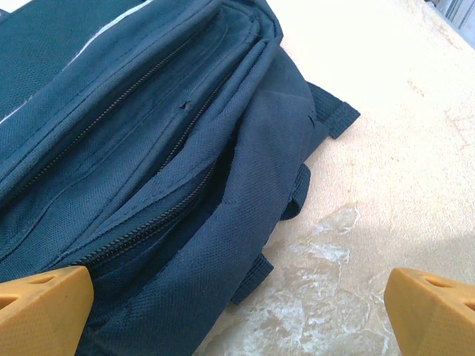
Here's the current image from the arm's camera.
The bag seen at (x=162, y=125): which way does the strap seen at (x=261, y=268) have to move to get there, right or left?
Answer:
Left.
As the picture shows it, must the zip seen at (x=141, y=233) be moved right or left so that it lines up with the unmoving gripper?
Answer:
Right.
In the displayed image, does the bag seen at (x=162, y=125) lie down or up relative to the zip seen at (x=141, y=233)?
Answer:
Up.
Would a 8 centimetres advance along the gripper axis leave the fingertips short of the level of the strap seen at (x=261, y=268)? (Y/N)
Answer:
N.
If we drive the gripper forward 10 centimetres, do the fingertips stop short of the point where they'd be even with the bag seen at (x=162, y=125)? (Y/N)
Answer:
N.
Toward the strap seen at (x=261, y=268), does the bag seen at (x=162, y=125) need to move up or down in the image?
Answer:
Down.
